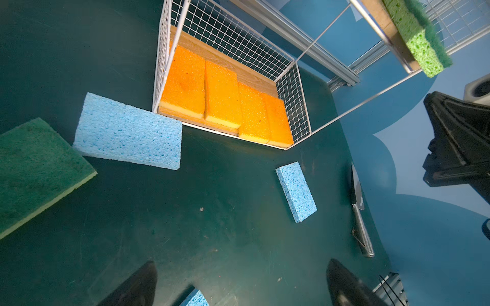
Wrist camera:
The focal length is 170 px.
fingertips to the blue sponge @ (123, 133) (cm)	21.5
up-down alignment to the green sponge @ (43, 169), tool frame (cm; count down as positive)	-0.6
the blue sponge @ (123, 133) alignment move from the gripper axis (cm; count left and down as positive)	[+15.3, -2.0]
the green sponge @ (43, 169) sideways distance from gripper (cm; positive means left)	+19.8
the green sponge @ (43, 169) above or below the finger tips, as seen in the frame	above
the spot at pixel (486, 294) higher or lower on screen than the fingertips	lower
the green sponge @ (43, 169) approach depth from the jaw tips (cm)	8.8
